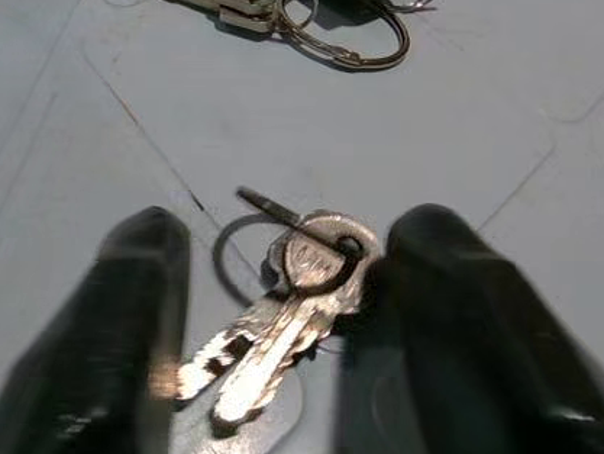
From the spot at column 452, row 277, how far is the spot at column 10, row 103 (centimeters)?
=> 9.7 centimeters
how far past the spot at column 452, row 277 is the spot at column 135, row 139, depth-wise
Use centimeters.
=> 3.9 centimeters
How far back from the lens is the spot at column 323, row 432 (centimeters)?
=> 9.2 centimeters
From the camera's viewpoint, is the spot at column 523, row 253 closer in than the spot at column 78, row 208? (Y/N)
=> N
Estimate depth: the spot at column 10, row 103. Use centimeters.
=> 11.9 centimeters
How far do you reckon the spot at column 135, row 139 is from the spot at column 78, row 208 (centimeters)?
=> 2.2 centimeters
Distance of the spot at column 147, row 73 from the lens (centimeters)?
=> 13.6 centimeters
